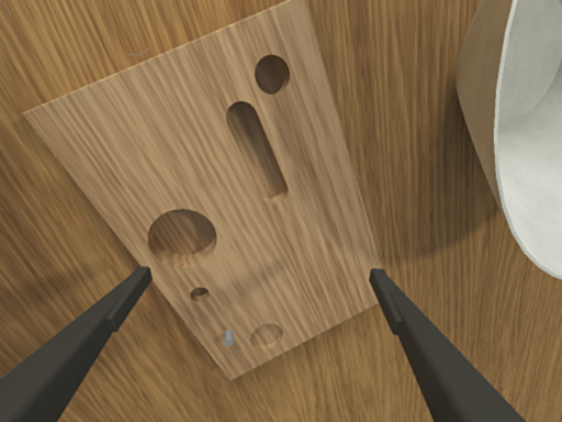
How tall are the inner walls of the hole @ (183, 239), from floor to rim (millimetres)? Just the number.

16

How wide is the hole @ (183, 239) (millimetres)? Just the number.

37

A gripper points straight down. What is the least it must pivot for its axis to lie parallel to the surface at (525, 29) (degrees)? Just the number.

90

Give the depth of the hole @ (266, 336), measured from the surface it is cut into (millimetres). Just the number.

4

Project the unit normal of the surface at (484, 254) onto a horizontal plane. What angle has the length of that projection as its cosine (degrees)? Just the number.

90

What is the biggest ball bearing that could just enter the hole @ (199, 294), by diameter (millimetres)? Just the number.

11

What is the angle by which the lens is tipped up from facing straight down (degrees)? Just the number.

25

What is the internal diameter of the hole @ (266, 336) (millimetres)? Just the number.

23

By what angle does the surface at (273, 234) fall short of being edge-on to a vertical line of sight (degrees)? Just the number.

90

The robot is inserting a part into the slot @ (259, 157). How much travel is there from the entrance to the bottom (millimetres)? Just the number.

12

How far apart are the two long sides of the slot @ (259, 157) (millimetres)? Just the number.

16

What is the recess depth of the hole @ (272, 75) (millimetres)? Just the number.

12

